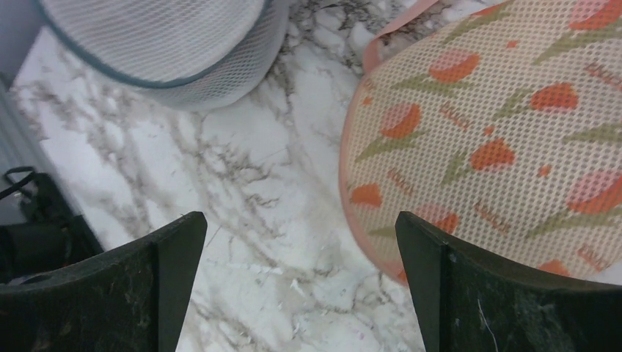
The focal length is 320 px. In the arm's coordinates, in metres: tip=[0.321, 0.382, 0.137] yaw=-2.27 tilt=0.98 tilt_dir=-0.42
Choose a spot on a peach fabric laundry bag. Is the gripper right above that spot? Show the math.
Peach fabric laundry bag: pixel (483, 142)
Spot straight below the gripper: (344, 209)
Offset right in the image ≈ 0.087 m
Offset up in the image ≈ 0.040 m
Image right, in the arm's axes = (cos(yaw), sin(yaw)) = (cos(-2.27), sin(-2.27)) = (-0.644, -0.765)
Image up, in the arm's axes = (-sin(yaw), cos(yaw)) = (0.765, -0.644)
Move = offset right × image right + offset up × image up = 0.087 × (-0.644, -0.765) + 0.040 × (0.765, -0.644) = (-0.025, -0.092) m
Goal = tip + move = (0.321, 0.382) + (-0.025, -0.092) = (0.296, 0.290) m
Distance to move = √((-0.025)² + (-0.092)²) = 0.095 m
Lined up (within 0.02 m)? 0.095 ≥ 0.02, so no
